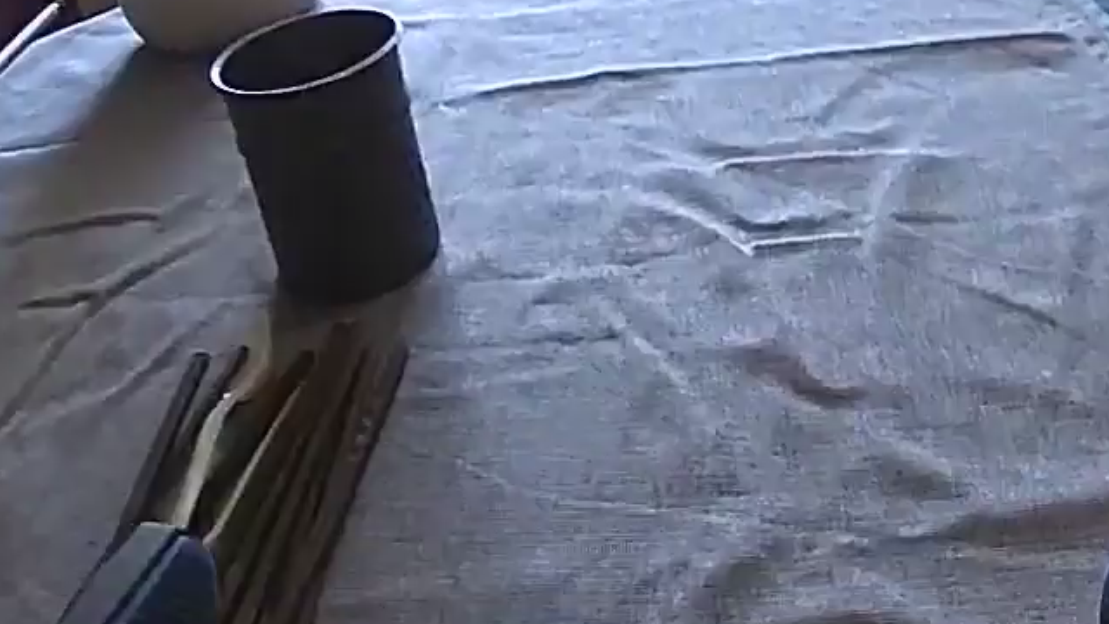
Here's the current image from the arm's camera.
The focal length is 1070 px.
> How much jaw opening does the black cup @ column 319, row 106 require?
Best guess: 71 millimetres.
